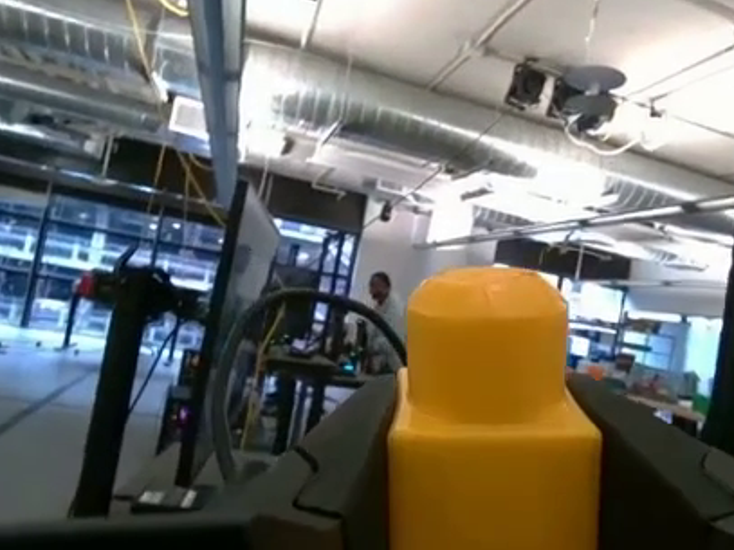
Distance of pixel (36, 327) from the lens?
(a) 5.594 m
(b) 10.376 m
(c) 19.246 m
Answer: (a) 5.594 m
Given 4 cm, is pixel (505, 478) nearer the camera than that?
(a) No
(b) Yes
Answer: (a) No
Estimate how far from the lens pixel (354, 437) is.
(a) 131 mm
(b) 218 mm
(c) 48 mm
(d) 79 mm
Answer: (d) 79 mm
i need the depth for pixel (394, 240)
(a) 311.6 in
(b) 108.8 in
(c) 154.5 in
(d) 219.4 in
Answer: (d) 219.4 in
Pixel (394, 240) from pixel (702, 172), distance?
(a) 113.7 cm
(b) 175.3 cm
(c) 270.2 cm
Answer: (c) 270.2 cm
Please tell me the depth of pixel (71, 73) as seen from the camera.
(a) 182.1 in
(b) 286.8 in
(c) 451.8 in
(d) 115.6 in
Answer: (a) 182.1 in
